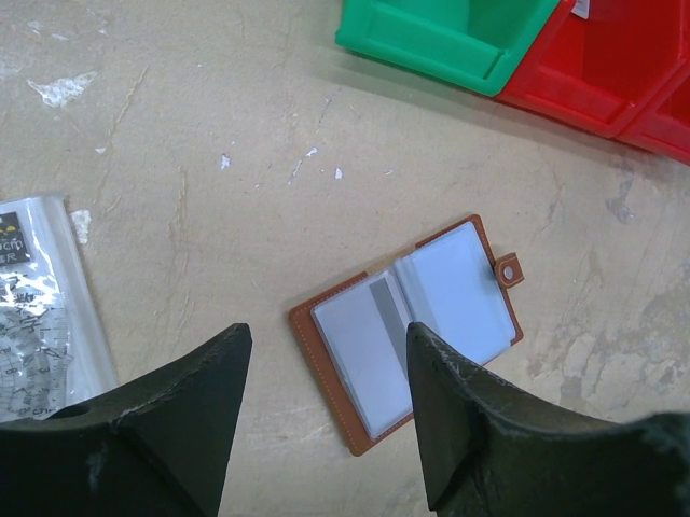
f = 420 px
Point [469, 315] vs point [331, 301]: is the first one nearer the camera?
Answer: no
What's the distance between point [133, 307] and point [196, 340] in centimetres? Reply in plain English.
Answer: Approximately 3.8 cm.
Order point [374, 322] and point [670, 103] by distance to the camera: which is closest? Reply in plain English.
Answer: I'd say point [374, 322].
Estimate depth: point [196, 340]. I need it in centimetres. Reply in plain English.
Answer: Estimated at 23.6 cm.
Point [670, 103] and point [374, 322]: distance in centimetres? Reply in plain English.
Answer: Estimated: 30.2 cm.
